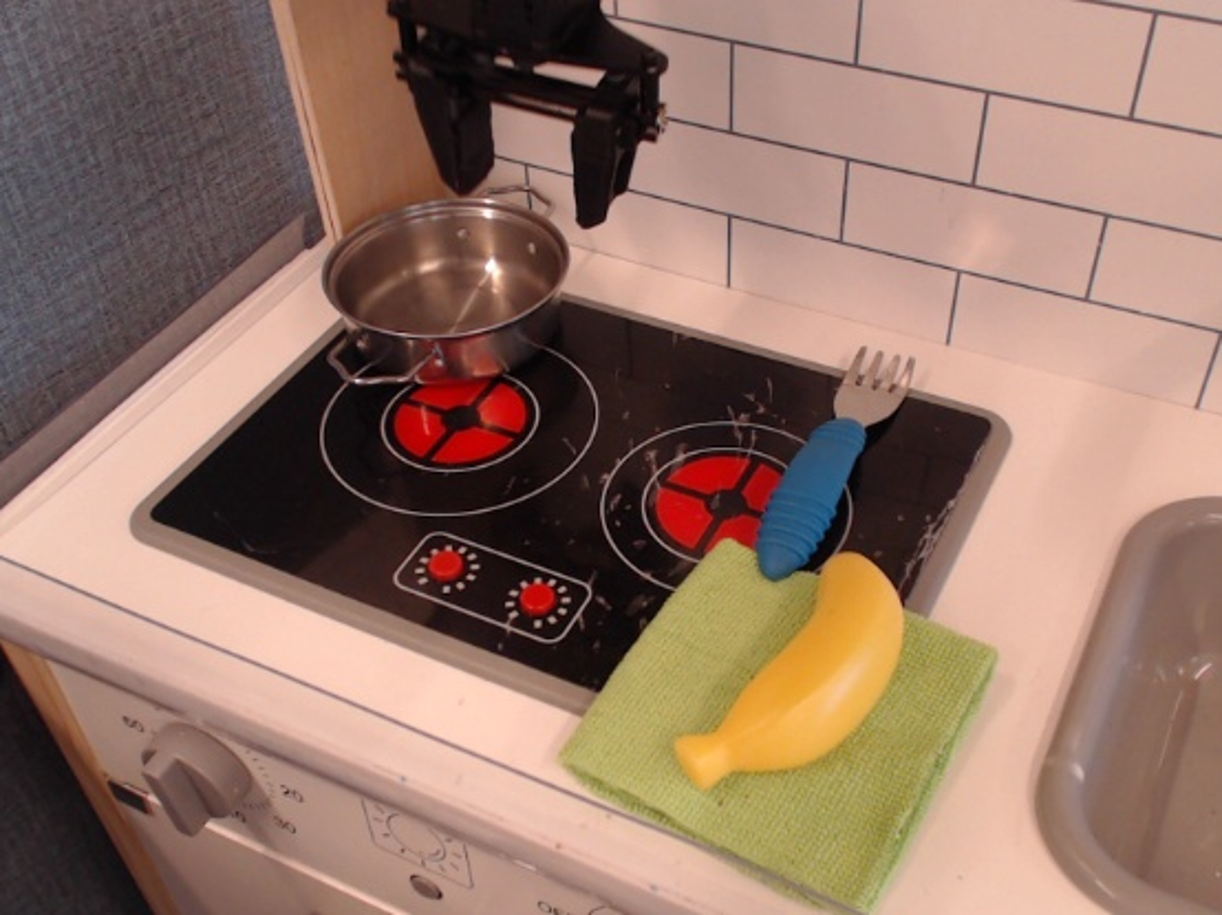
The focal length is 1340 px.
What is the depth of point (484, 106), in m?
0.50
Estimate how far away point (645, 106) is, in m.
0.45
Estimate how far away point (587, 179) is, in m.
0.47
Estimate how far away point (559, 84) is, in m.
0.47
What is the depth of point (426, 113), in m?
0.48
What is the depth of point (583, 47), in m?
0.45
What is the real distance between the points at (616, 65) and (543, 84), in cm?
3.6
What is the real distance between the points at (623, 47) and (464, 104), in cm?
6.9
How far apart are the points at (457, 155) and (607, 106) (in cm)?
6.9
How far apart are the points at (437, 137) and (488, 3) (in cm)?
6.2
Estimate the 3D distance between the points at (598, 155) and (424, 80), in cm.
6.8
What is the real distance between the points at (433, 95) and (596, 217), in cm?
7.0
